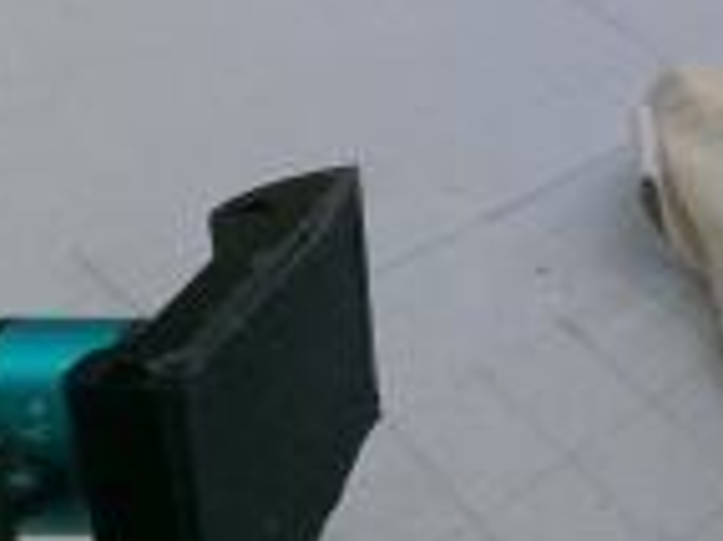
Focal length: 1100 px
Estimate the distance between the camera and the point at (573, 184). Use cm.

About 23.8 centimeters.

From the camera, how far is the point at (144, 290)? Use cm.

About 22.1 centimeters.

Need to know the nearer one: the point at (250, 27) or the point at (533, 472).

The point at (533, 472).

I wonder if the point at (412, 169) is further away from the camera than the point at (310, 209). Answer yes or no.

Yes.

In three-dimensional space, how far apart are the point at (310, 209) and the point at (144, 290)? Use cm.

About 13.3 centimeters.

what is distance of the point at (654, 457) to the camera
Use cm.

About 18.5 centimeters.

